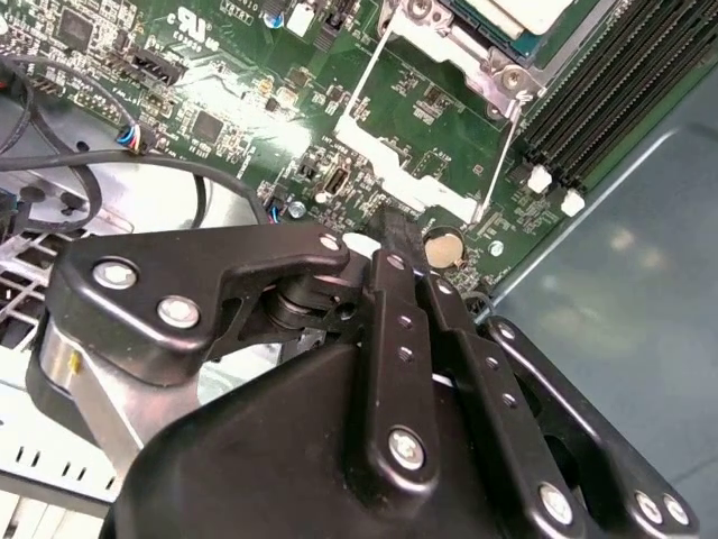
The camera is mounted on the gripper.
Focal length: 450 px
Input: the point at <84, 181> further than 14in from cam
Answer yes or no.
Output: no
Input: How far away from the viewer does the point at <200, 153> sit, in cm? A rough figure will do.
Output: 20cm, roughly.
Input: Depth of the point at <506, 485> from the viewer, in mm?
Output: It's about 68mm away.
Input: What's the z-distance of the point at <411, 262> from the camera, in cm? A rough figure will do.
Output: Maybe 13cm.
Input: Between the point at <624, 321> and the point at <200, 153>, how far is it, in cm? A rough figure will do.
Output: Approximately 19cm.
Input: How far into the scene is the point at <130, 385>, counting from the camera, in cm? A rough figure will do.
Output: Looks like 7cm.
